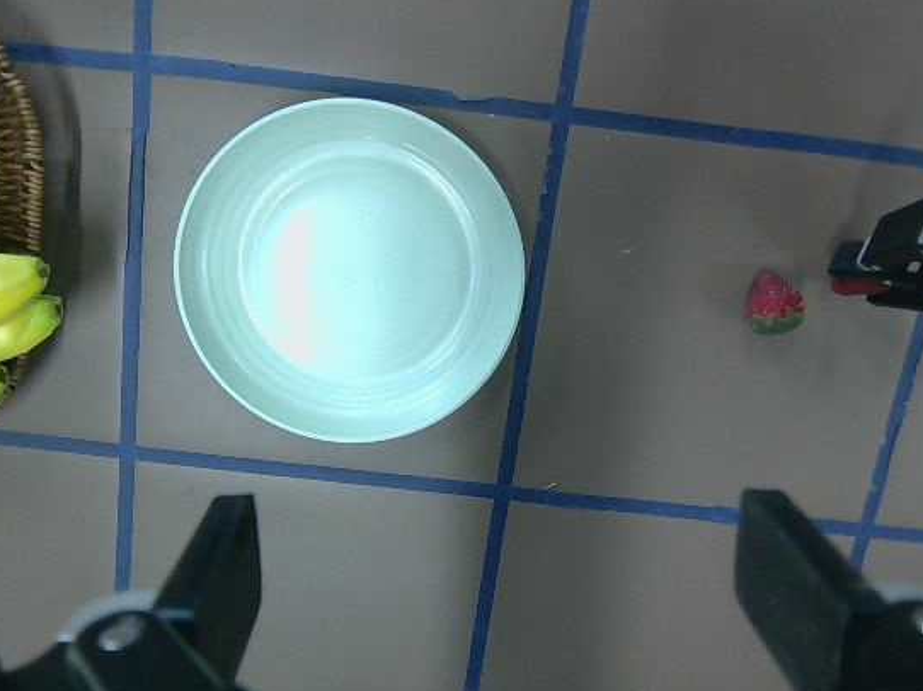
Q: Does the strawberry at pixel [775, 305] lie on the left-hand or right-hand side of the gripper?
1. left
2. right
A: 2. right
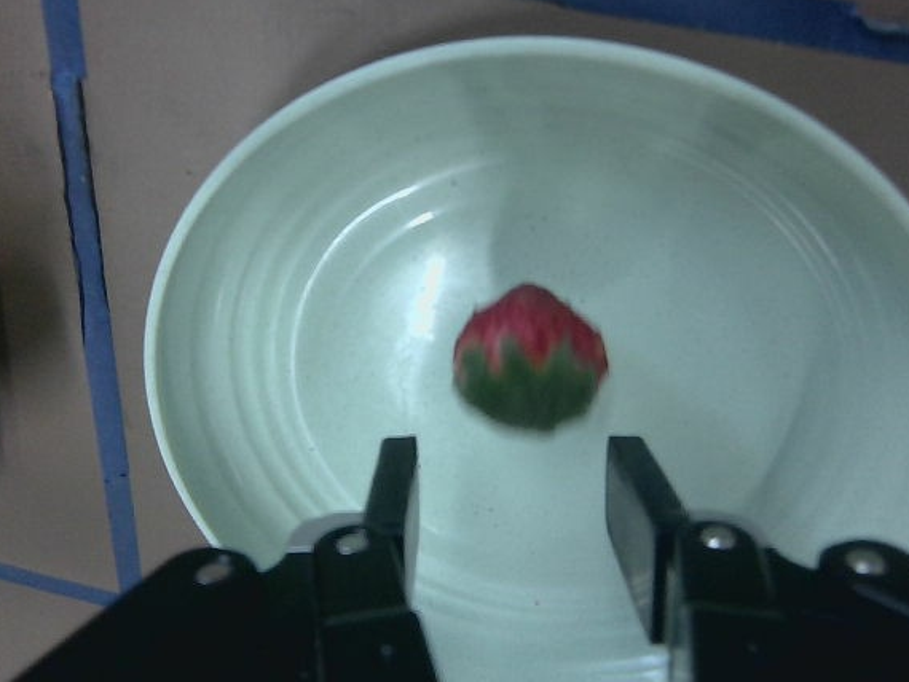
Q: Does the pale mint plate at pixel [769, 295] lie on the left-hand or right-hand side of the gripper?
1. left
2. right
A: 2. right
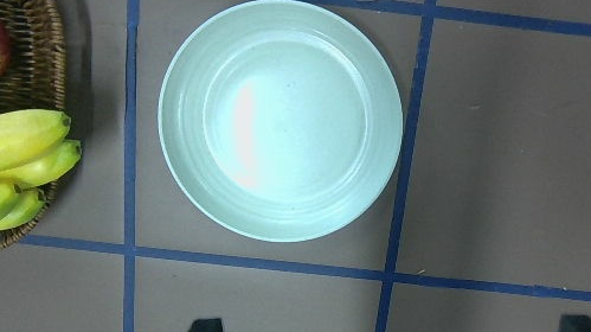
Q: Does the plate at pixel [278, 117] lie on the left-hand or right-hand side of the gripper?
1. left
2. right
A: 1. left
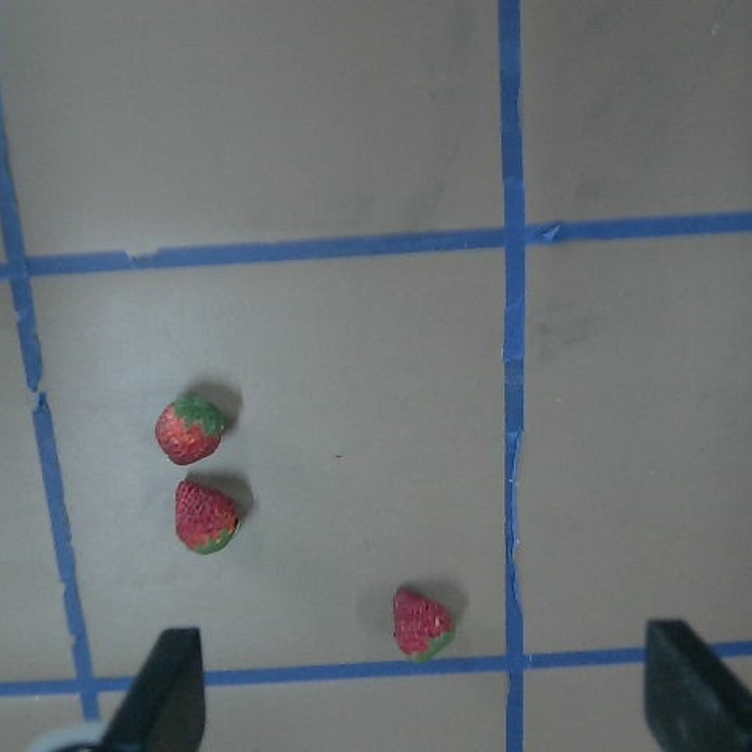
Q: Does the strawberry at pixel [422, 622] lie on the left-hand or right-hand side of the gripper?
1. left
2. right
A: 2. right
